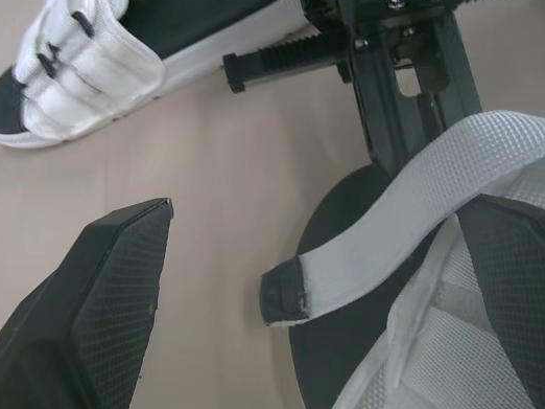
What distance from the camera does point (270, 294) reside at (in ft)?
0.470

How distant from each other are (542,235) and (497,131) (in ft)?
0.104

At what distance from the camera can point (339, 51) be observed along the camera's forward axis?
0.462ft

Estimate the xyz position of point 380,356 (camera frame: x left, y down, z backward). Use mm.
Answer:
(-31, 43, -119)

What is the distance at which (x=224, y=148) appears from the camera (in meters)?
0.228

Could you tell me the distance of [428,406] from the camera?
10.5 cm

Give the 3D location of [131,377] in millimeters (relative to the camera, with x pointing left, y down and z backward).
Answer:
(25, 31, -75)

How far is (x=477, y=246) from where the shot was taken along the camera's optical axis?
0.090 meters

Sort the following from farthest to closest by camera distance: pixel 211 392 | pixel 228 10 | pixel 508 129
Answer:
pixel 228 10 → pixel 211 392 → pixel 508 129

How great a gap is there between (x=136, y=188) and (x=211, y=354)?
114 mm

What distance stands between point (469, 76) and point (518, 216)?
2.37 inches

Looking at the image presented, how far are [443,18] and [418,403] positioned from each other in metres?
0.108

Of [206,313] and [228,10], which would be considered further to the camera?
[228,10]

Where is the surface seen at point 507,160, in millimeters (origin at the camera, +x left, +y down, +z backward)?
(-51, -10, -88)

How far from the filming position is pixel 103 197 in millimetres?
250

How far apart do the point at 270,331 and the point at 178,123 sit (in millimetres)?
145

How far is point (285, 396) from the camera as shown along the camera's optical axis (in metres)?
0.151

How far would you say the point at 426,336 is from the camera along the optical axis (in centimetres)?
11.1

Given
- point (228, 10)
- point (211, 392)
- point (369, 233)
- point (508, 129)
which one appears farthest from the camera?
point (228, 10)

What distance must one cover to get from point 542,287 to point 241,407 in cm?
12.2

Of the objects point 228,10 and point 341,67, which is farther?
point 228,10

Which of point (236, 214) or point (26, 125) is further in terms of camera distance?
point (26, 125)

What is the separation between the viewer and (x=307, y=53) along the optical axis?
0.468 ft
